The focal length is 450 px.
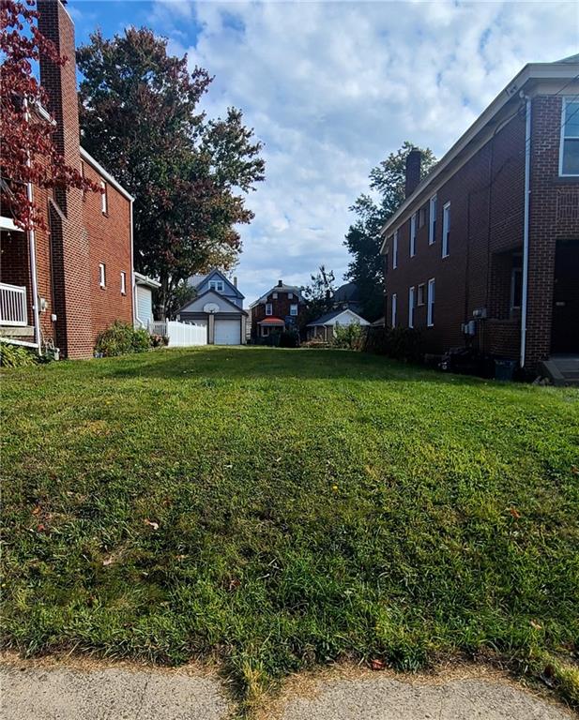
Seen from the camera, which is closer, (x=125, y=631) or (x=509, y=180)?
(x=125, y=631)

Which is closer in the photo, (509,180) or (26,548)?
(26,548)

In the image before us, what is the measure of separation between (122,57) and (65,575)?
2796cm

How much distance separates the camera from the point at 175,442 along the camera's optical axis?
443cm

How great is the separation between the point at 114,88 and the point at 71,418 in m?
25.1

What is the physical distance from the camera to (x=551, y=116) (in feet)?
30.1

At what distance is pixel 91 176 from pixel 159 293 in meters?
15.1

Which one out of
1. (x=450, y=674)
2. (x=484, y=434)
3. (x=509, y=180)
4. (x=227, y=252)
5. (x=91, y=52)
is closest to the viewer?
(x=450, y=674)

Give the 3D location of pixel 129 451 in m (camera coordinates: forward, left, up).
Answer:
(4.23, 1.52, -0.86)

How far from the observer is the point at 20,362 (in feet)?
32.2

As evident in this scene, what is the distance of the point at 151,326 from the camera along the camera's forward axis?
22.4 metres

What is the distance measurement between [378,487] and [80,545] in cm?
226

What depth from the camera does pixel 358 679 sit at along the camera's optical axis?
218 cm

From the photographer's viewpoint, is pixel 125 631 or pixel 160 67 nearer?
pixel 125 631

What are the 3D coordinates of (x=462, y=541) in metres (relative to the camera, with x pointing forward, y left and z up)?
(3.13, -1.21, -1.27)

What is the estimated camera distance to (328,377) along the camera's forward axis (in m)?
8.52

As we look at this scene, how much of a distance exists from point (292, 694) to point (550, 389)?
7353mm

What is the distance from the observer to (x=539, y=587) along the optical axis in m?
2.77

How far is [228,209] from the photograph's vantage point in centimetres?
2578

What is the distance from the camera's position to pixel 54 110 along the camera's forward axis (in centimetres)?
1134

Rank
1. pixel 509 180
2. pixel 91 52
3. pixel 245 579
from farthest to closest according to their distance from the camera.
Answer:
pixel 91 52, pixel 509 180, pixel 245 579

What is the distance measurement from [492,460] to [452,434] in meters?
0.68

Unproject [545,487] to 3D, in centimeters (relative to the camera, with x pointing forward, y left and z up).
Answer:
(374, -214, -107)
